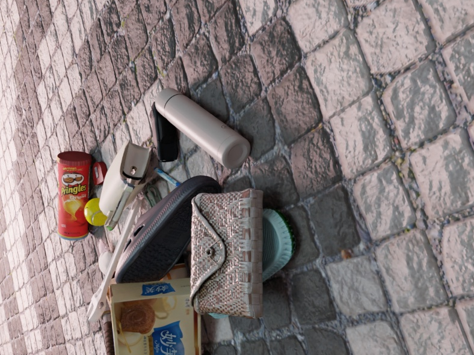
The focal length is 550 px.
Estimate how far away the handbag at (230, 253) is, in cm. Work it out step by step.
Edge pixels: (231, 191), (230, 316)
Real span parallel to the image plane ≈ 18.2 cm
Span in the image = √((231 - 230)² + (316 - 191)²) = 125 px
Depth = focal length × real span / span in the image = 550 × 18.2 / 125 = 80.1 cm
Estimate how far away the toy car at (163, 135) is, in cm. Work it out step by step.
Edge pixels: (154, 102), (161, 162)
Real span parallel to the image plane ≈ 11.0 cm
Span in the image = √((161 - 154)² + (162 - 102)²) = 60 px
Depth = focal length × real span / span in the image = 550 × 11.0 / 60 = 100.8 cm
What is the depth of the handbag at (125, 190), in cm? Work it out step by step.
Edge pixels: (148, 147), (107, 229)
Real span parallel to the image plane ≈ 18.2 cm
Span in the image = √((148 - 107)² + (229 - 147)²) = 92 px
Depth = focal length × real span / span in the image = 550 × 18.2 / 92 = 108.8 cm
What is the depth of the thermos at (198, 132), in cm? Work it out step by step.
Edge pixels: (157, 93), (246, 160)
Real span parallel to the image plane ≈ 18.3 cm
Span in the image = √((246 - 157)² + (160 - 93)²) = 111 px
Depth = focal length × real span / span in the image = 550 × 18.3 / 111 = 90.7 cm
